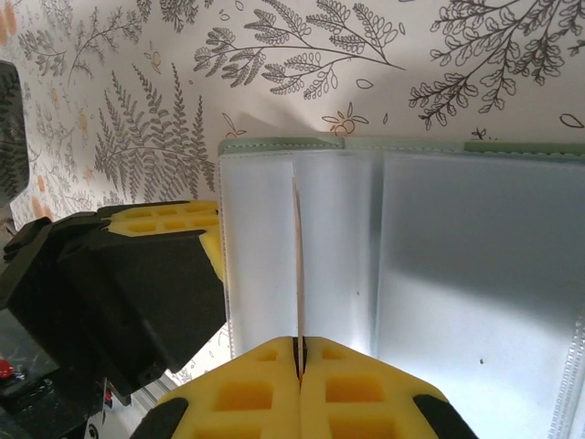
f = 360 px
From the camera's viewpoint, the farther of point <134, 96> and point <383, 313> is point <134, 96>.
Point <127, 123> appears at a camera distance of 9.4 in.
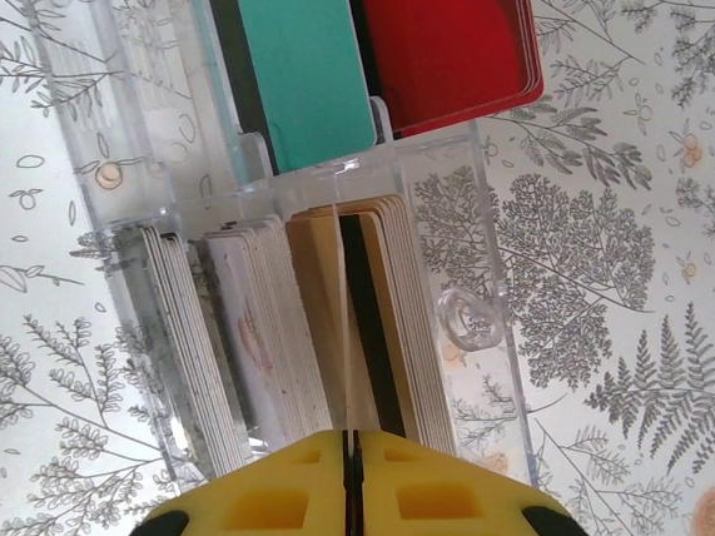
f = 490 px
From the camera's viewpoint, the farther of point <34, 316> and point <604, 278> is point <604, 278>.
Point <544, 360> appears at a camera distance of 9.9 in.
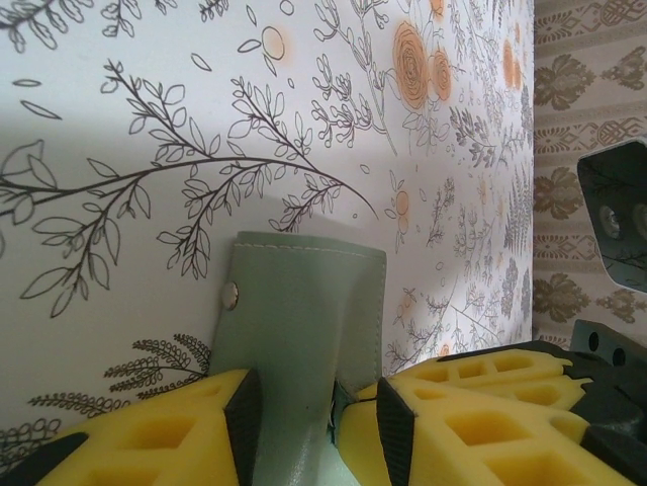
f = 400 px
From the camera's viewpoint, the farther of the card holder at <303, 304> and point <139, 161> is the card holder at <303, 304>.
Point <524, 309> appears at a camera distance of 17.4 in.
